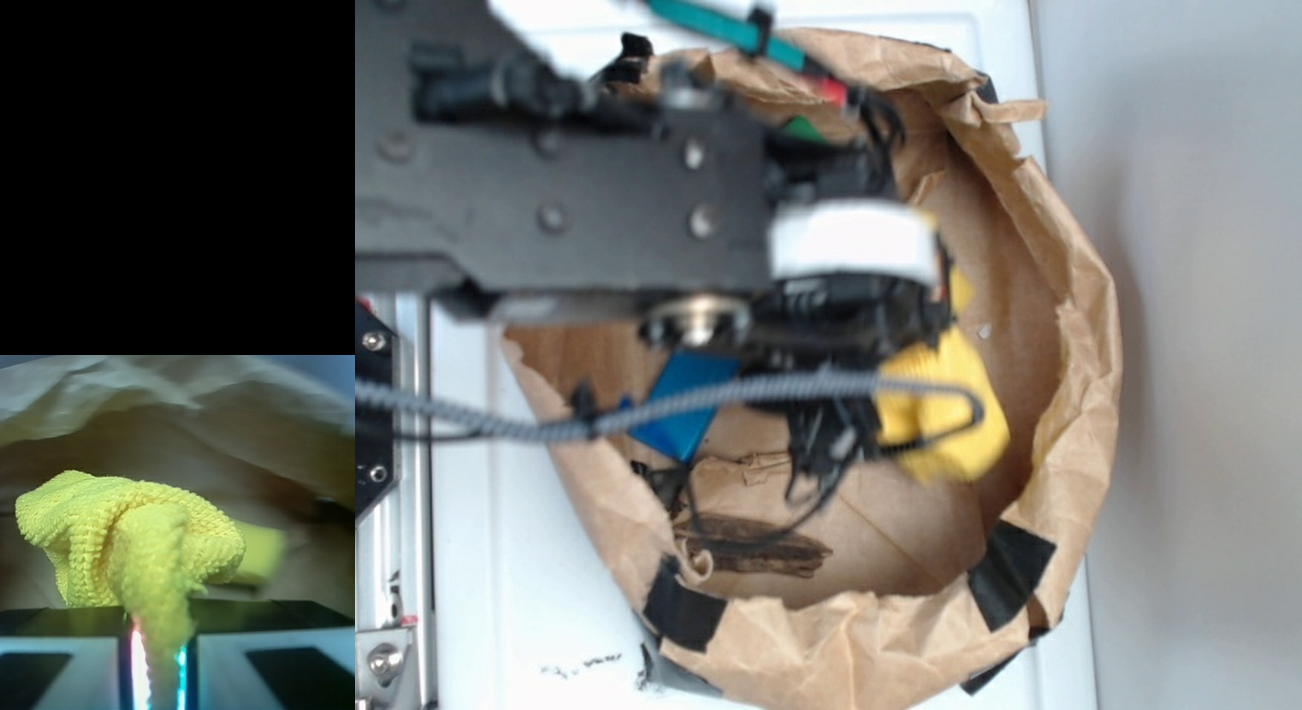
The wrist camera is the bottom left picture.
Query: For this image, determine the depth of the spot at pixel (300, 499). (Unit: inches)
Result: Roughly 6.8 in
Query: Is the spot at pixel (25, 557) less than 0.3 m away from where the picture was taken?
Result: Yes
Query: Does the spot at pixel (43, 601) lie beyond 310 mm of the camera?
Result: No
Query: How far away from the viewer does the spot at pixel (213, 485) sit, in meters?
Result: Roughly 0.167 m
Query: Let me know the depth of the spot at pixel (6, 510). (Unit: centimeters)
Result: Roughly 14.0 cm
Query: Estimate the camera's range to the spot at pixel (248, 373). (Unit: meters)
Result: Roughly 0.087 m
